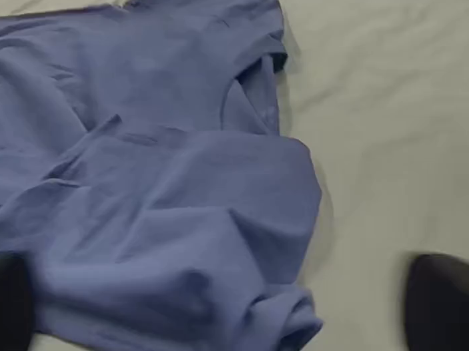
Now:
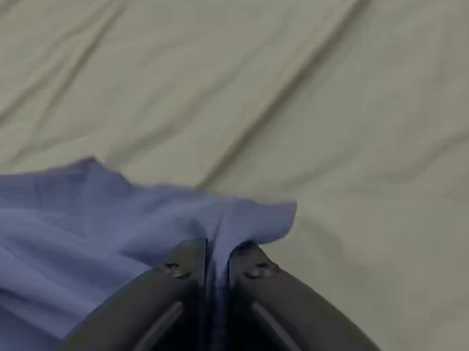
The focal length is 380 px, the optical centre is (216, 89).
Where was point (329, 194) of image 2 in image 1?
[300, 34]
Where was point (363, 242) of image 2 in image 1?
[330, 49]
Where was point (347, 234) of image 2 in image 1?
[318, 47]
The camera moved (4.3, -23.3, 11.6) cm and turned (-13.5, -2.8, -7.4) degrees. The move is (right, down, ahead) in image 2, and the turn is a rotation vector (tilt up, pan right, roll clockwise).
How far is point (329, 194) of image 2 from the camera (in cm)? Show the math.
In image 1: (300, 34)
Lens distortion: too large to triangulate
Estimated depth ≈ 28.7 cm
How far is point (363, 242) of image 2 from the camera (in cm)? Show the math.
In image 1: (330, 49)
Lens distortion: too large to triangulate
Estimated depth ≈ 25.8 cm
